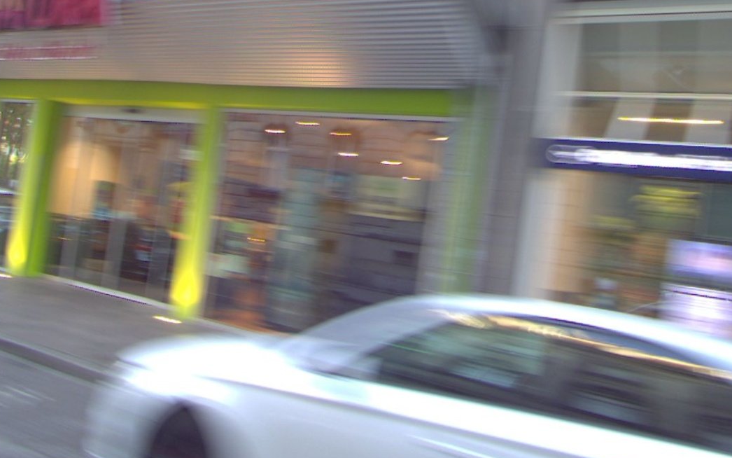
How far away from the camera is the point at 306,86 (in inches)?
339

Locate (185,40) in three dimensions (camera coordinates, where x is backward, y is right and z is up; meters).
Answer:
(-8.56, -2.27, 2.29)

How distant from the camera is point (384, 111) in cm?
831

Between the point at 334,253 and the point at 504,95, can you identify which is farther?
the point at 334,253

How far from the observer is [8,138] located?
12.3m

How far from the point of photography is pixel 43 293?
33.0 ft

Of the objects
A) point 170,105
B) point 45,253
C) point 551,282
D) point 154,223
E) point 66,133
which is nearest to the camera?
point 551,282

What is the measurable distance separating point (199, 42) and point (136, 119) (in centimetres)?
268

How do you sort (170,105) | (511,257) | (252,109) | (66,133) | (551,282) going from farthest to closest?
(66,133) → (170,105) → (252,109) → (551,282) → (511,257)

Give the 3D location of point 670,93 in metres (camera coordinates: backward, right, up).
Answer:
(-7.67, 3.28, 1.41)

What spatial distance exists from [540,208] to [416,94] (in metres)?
1.91

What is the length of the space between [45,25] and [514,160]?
20.1 feet

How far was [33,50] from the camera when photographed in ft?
33.6

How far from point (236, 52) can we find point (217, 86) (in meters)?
1.24

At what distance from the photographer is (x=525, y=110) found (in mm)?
7499

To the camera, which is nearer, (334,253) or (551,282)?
(551,282)

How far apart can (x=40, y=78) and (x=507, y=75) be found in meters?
7.80

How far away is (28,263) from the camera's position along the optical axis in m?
11.4

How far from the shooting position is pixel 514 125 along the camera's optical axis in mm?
7448

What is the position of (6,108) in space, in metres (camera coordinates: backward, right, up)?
(-12.18, -6.53, 2.11)

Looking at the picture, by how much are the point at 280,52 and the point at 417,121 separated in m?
1.81

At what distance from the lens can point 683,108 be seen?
26.4 ft

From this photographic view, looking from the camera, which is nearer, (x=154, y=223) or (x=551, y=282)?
(x=551, y=282)
